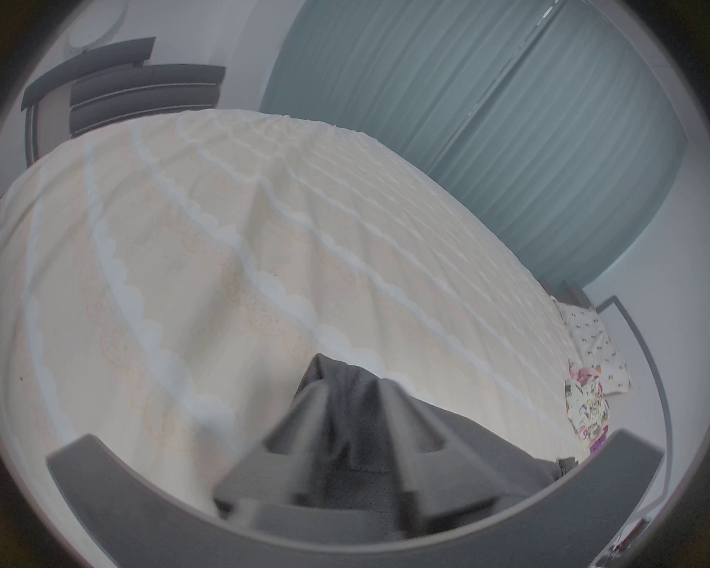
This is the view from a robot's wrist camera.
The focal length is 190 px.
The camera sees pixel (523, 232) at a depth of 109.7 centimeters.
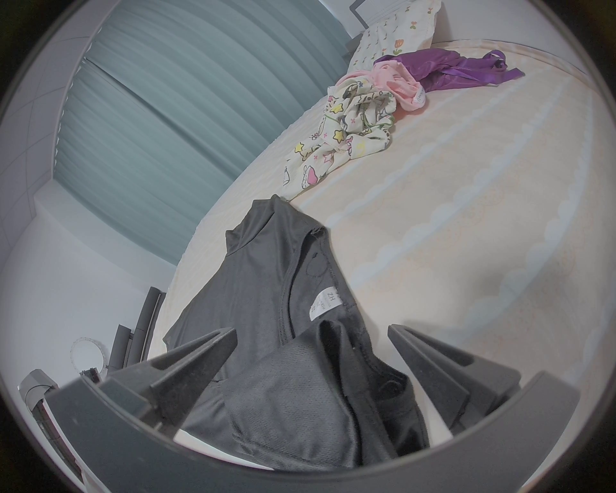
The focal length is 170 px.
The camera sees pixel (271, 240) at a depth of 25.3 centimeters.
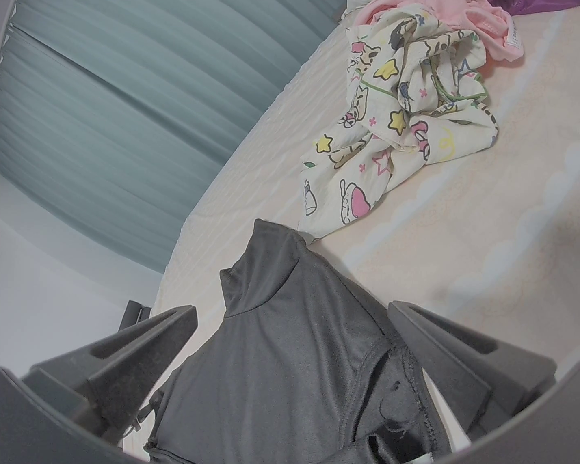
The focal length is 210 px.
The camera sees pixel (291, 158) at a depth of 39.2 centimeters.
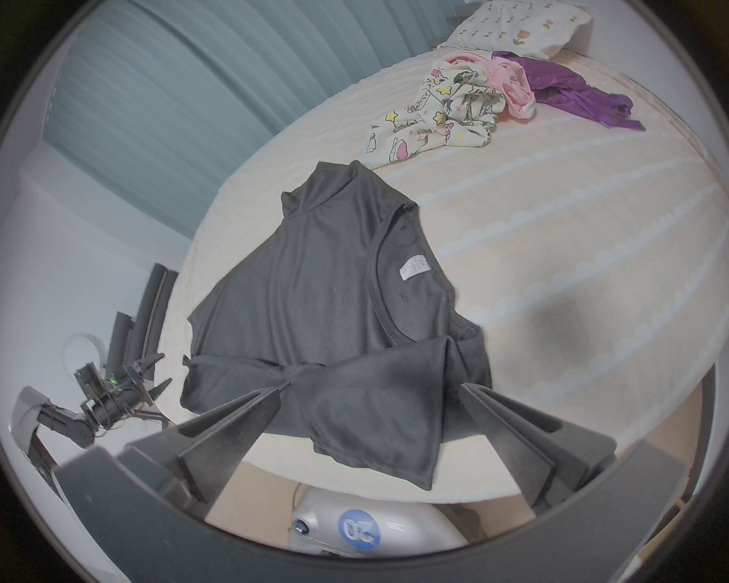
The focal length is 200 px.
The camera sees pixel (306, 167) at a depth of 44.1 centimeters.
